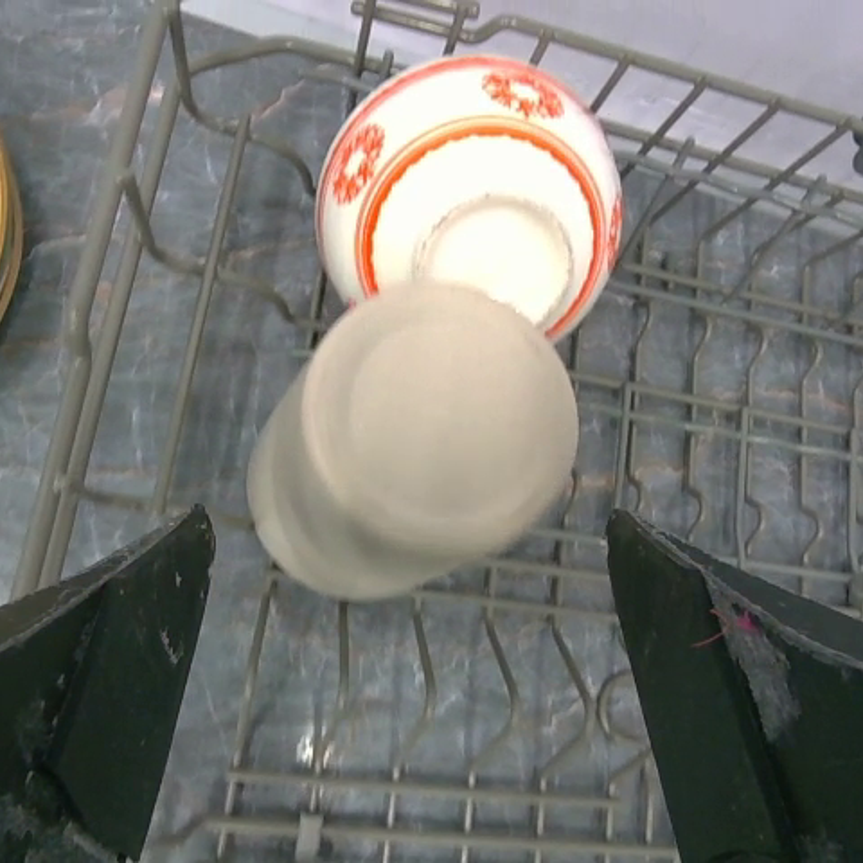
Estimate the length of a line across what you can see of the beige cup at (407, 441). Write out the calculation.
Physical span ~ 5.9 cm
Edges: (350, 311), (461, 564)
Span in pixels = sqrt((461 - 350)**2 + (564 - 311)**2) = 276 px
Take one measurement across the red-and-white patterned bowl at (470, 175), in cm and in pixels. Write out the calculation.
Physical span ~ 10.1 cm
Edges: (325, 161), (621, 215)
Span in pixels = sqrt((621 - 325)**2 + (215 - 161)**2) = 301 px
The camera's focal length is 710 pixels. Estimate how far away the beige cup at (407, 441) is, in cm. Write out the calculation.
Depth = focal length * physical span / span in pixels = 710 * 5.9 / 276 = 15.2 cm
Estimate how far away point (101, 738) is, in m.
0.10
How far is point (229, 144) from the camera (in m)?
0.30
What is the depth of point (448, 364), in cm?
14.9
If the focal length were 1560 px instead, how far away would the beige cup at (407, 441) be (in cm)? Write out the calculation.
Depth = focal length * physical span / span in pixels = 1560 * 5.9 / 276 = 33.3 cm
